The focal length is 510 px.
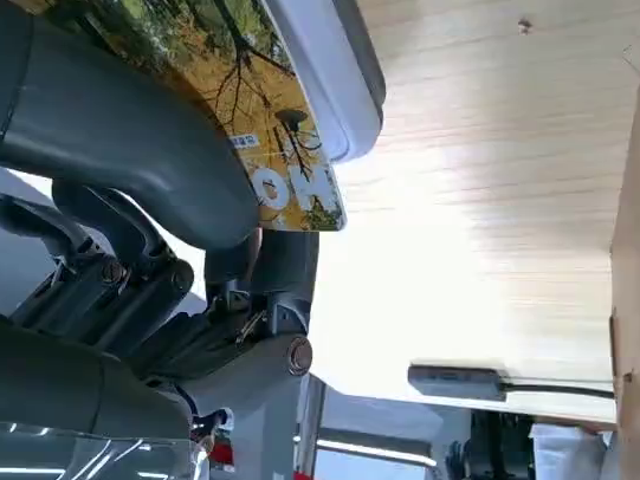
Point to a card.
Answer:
[233,66]

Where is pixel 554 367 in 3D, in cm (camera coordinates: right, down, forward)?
(16.3, 9.0, 37.8)

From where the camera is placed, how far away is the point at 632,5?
0.399ft

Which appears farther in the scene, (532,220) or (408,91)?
(532,220)

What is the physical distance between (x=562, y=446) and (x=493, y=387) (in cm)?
55.2

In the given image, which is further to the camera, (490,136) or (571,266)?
(571,266)

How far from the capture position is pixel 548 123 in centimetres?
16.0

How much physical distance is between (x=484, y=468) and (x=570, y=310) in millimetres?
1921

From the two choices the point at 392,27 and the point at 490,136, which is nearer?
the point at 392,27

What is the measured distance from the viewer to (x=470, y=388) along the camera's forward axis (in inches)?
16.59

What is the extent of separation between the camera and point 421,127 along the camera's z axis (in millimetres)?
169

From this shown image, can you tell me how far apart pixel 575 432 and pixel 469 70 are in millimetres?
872

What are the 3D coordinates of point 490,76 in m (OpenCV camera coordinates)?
(0.046, -0.045, 0.146)

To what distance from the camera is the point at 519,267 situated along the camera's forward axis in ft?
0.83

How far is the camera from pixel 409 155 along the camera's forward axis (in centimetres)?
18.3

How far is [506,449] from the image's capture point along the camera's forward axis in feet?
6.40

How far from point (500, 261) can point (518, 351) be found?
14.0cm

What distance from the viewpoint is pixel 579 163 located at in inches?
6.90
